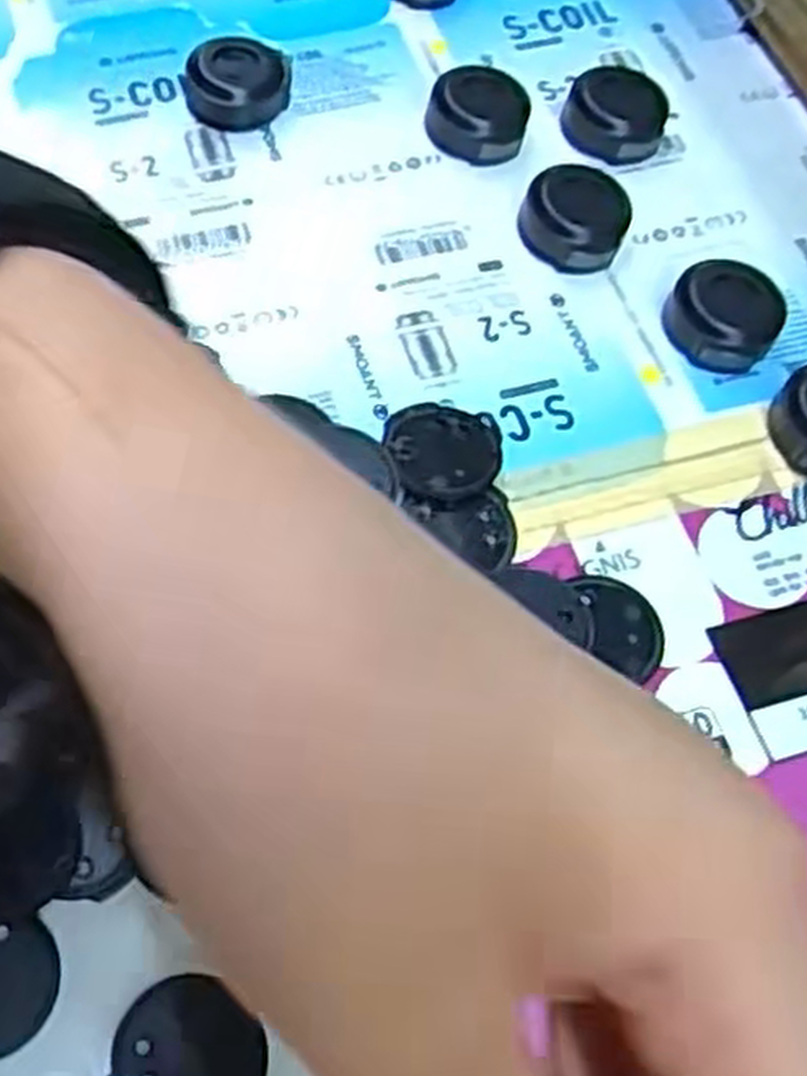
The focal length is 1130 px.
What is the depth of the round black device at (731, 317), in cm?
30.5
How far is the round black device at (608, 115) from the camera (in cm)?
33.9
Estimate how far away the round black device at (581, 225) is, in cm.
31.7
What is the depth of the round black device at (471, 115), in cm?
33.7
